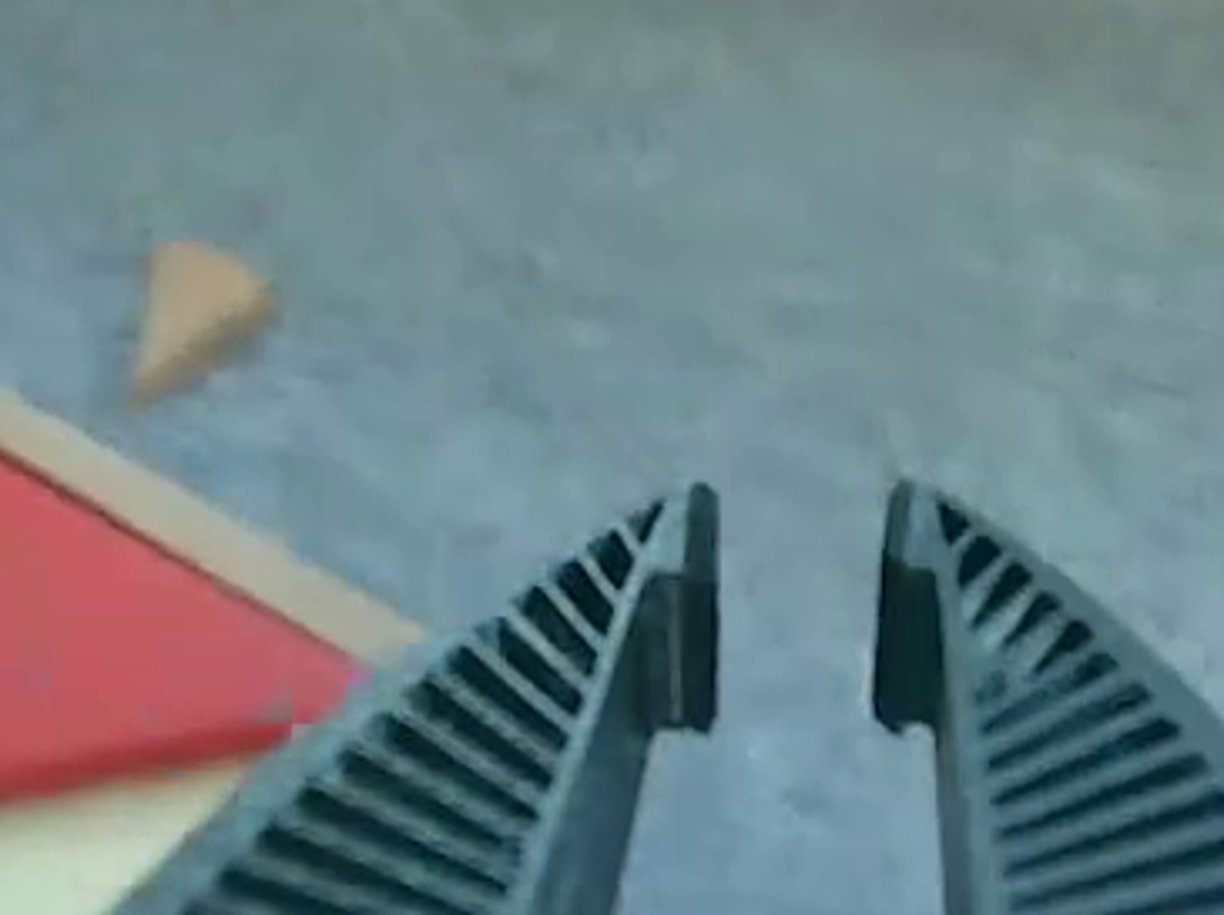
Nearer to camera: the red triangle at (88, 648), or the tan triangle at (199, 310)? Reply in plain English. The red triangle, I think.
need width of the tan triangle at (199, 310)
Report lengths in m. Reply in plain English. I'd estimate 0.021 m.
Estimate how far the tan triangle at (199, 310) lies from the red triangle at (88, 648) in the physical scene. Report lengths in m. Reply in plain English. Looks like 0.081 m.
